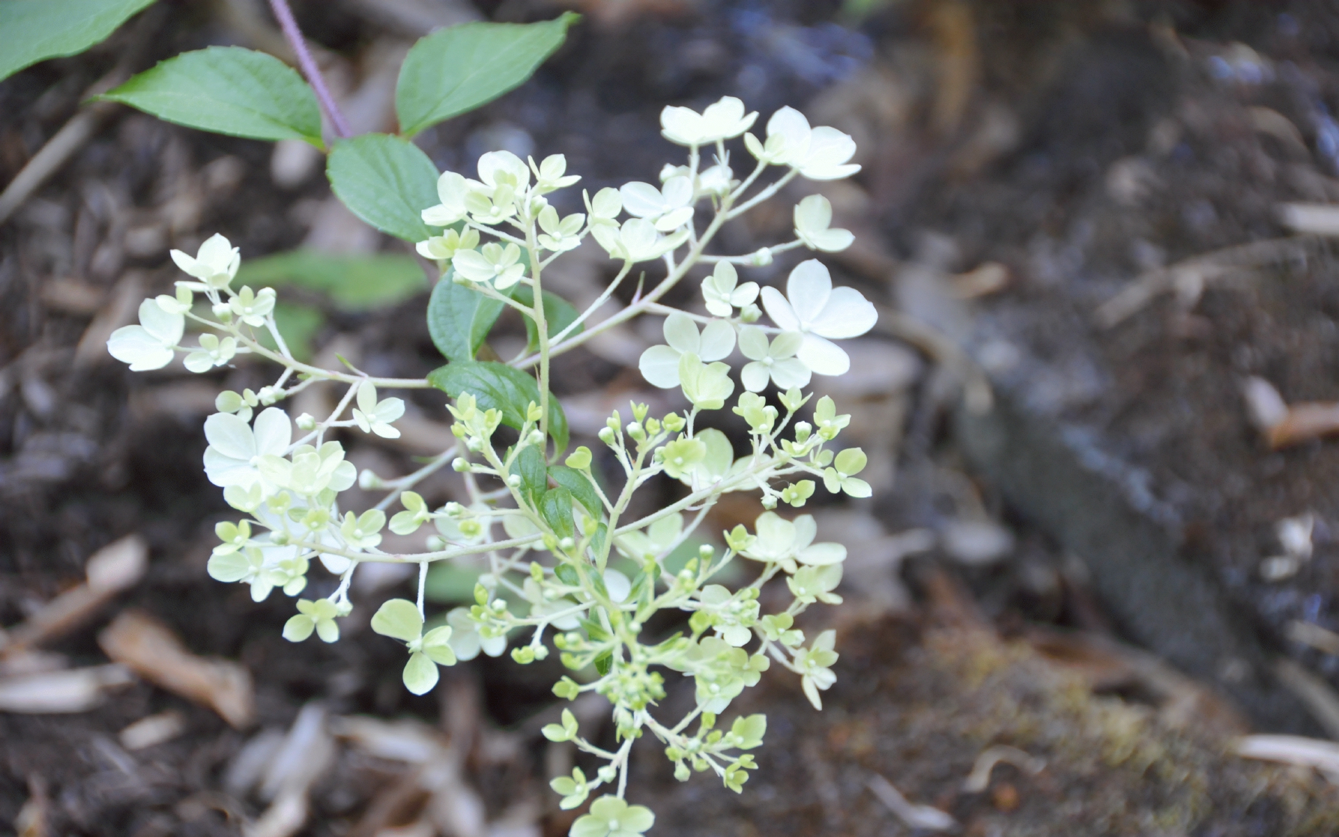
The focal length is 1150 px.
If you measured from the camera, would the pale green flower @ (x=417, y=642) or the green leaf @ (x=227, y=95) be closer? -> the pale green flower
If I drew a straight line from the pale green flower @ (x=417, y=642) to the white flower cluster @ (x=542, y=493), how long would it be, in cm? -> 4.7 cm
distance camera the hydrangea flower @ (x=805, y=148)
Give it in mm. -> 304 mm
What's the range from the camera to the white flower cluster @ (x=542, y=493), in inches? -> 11.5 in
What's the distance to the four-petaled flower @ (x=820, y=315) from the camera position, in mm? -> 307 mm
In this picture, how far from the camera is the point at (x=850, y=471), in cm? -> 30.2 cm
